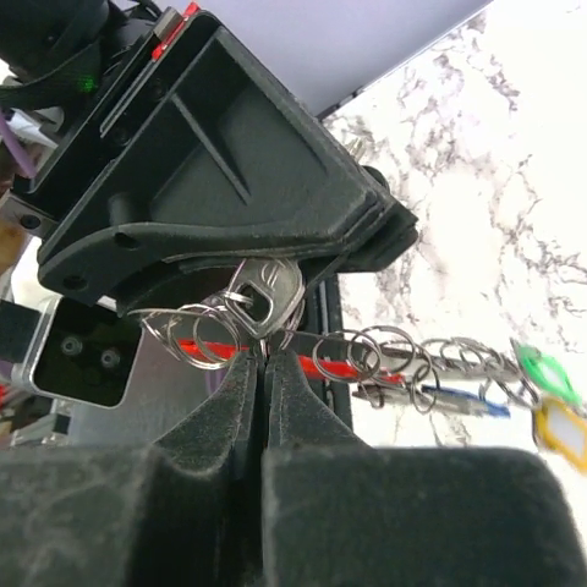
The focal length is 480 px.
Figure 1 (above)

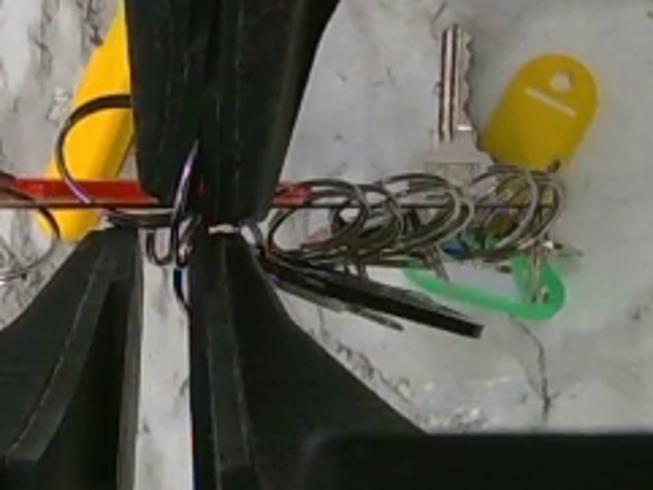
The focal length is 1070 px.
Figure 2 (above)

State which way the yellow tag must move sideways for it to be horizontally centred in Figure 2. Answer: left
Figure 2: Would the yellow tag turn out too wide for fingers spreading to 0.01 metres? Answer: yes
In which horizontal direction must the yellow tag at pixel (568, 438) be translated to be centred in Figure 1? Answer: left
